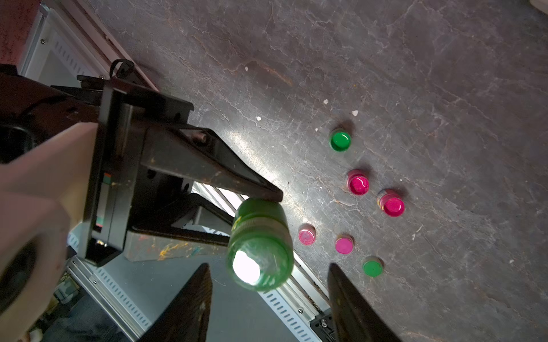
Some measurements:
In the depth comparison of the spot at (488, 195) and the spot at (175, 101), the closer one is the spot at (175, 101).
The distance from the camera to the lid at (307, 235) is 35.9cm.
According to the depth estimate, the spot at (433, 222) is 31.4cm from the camera.
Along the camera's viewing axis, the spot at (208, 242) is 11.4cm out.
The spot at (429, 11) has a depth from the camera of 25.7cm.
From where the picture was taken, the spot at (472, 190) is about 29.1cm away.
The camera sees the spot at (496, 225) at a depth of 29.4cm.
